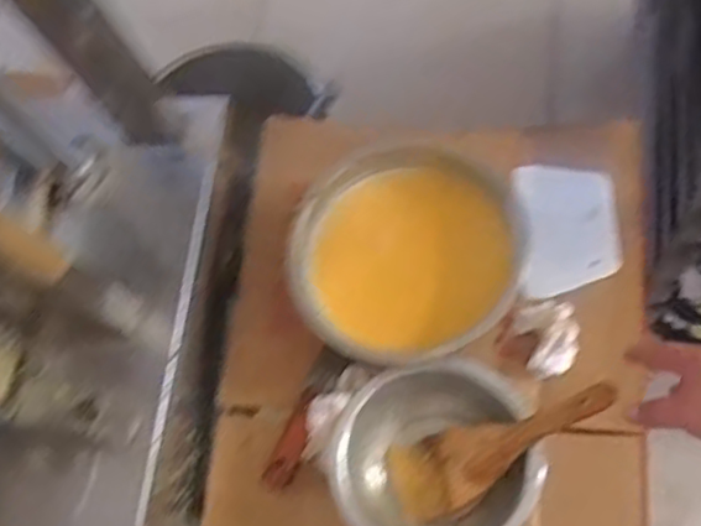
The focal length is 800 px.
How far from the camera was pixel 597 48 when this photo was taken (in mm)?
1815

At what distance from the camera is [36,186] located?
81.5 cm

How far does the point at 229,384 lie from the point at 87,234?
0.675 ft

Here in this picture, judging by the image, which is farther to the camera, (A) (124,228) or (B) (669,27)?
(B) (669,27)

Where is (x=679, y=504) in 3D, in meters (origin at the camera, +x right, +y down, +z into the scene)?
(0.496, 0.364, 1.158)

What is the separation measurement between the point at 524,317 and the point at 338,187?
9.18 inches

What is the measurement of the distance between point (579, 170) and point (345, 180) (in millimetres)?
257

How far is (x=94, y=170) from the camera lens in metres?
0.80

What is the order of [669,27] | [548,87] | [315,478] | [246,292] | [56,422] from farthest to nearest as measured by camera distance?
1. [548,87]
2. [669,27]
3. [246,292]
4. [315,478]
5. [56,422]

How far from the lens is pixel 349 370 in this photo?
2.651 ft

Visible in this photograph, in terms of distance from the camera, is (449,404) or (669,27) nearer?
(449,404)

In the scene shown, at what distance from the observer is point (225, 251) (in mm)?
852

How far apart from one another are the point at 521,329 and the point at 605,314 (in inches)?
3.31

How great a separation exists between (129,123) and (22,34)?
147 millimetres

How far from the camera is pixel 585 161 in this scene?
0.86 m

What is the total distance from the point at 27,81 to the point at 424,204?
1.260 ft

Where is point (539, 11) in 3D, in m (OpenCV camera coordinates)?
(0.431, -0.569, 1.814)

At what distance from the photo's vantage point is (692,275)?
95.1cm

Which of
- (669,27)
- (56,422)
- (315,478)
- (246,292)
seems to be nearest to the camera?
(56,422)

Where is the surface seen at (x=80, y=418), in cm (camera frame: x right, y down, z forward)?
(-23.8, 13.8, 71.4)

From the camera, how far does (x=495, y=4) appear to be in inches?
72.71

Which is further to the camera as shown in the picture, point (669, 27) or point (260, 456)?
point (669, 27)

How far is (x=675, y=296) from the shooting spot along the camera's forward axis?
38.75 inches
